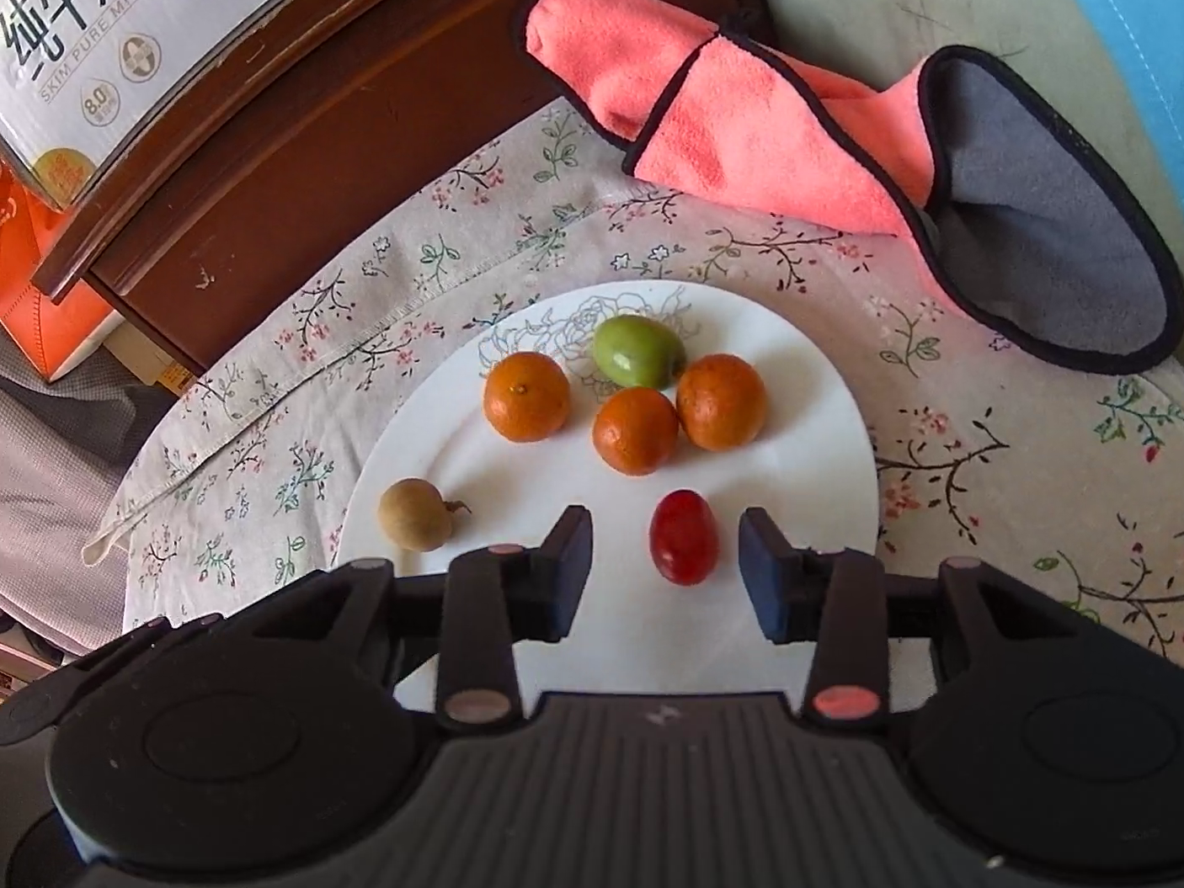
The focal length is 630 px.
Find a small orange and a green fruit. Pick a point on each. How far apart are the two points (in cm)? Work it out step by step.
Small orange: at (526, 395), depth ≈ 23.1 cm
Green fruit: at (634, 349), depth ≈ 22.1 cm
Offset in the image plane ≈ 4.4 cm
Depth offset = 23.1 - 22.1 = 1.0 cm
Distance = √(offset in the image plane² + depth offset²) = √(4.4² + 1.0²) = 4.5 cm
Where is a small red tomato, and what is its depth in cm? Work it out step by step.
Location: (685, 546)
Opposite edges: (673, 492), (692, 584)
Size in pixels = √((692 - 673)² + (584 - 492)²) = 94 px
True size ≈ 2.8 cm
Distance = focal length × true size / size in pixels = 630 × 2.8 / 94 = 18.8 cm
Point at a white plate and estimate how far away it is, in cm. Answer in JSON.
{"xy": [643, 634], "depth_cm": 18.2}
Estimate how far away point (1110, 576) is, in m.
0.142
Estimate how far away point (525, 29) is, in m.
0.288
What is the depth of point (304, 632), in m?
0.071
